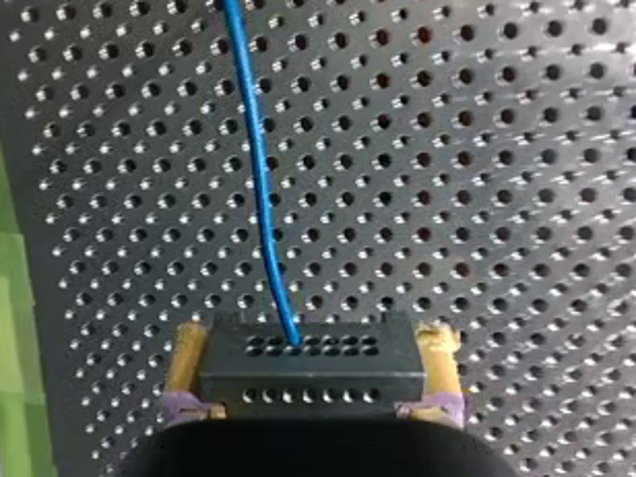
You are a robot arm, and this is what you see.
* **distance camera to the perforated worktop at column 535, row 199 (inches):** 12.6
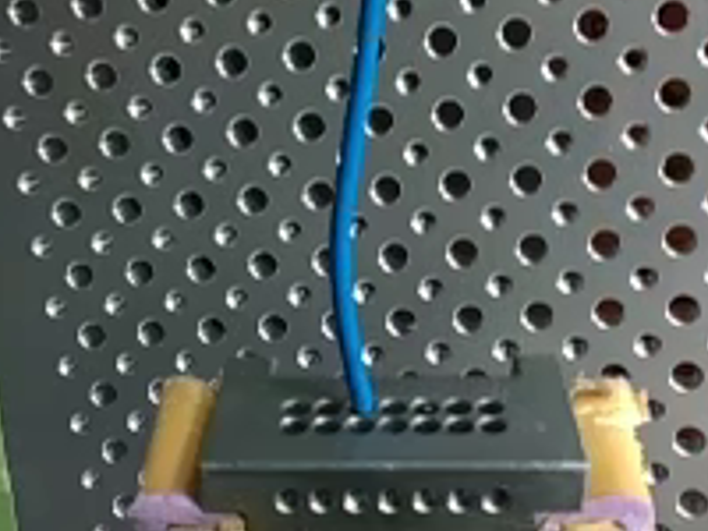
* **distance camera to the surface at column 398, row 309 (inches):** 12.4
